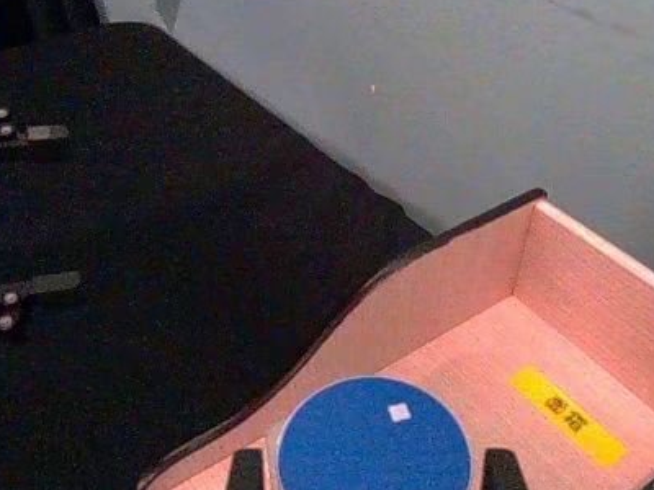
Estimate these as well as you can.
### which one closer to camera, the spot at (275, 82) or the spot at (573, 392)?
spot at (573, 392)

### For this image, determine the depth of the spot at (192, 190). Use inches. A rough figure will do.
20

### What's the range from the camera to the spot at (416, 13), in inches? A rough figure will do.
15

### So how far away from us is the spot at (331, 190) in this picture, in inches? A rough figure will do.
20

